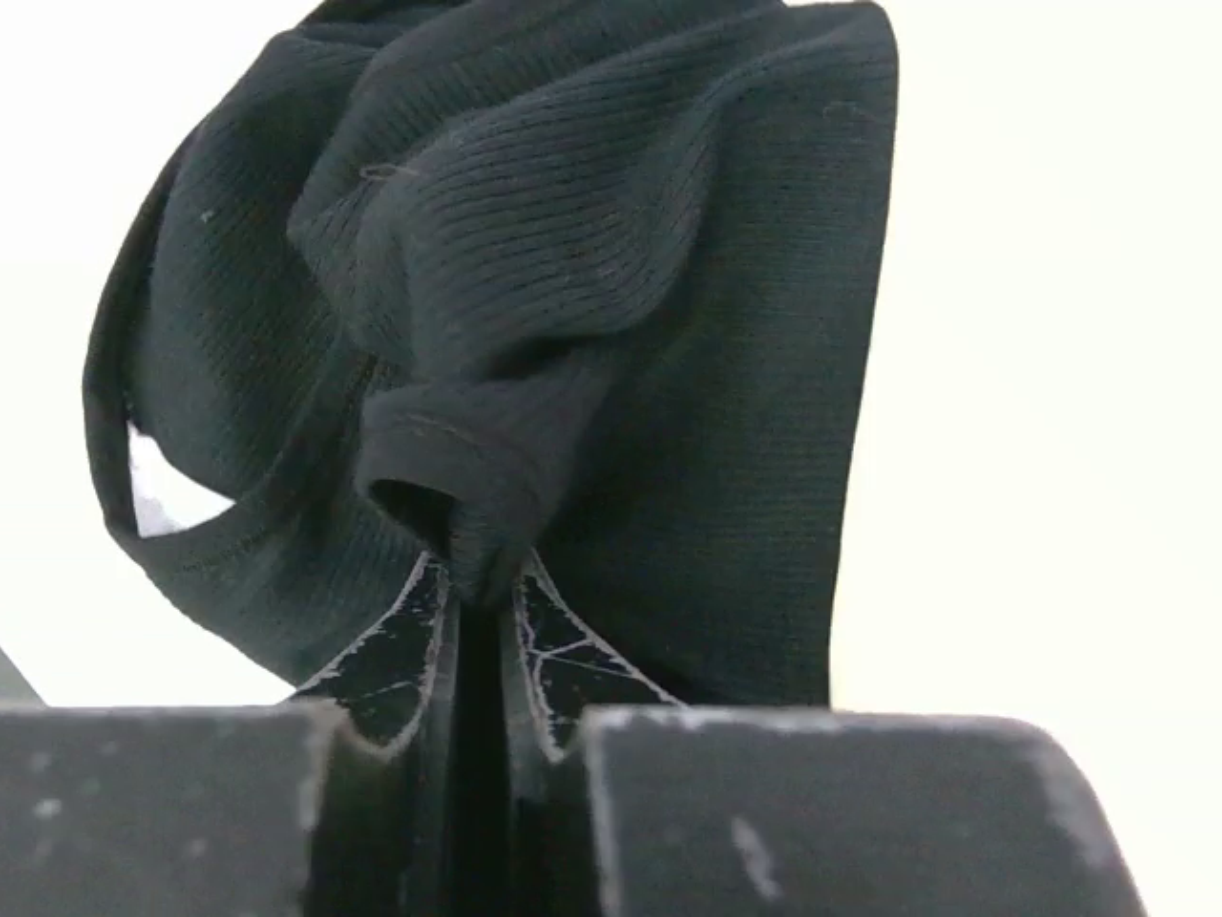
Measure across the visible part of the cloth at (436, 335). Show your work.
True size ≈ 14.0 cm
Endpoints: (97, 318), (863, 357)
Size in pixels = √((863 - 97)² + (357 - 318)²) = 767 px
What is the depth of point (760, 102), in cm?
13.8
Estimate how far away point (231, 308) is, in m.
0.15
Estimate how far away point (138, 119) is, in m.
0.15
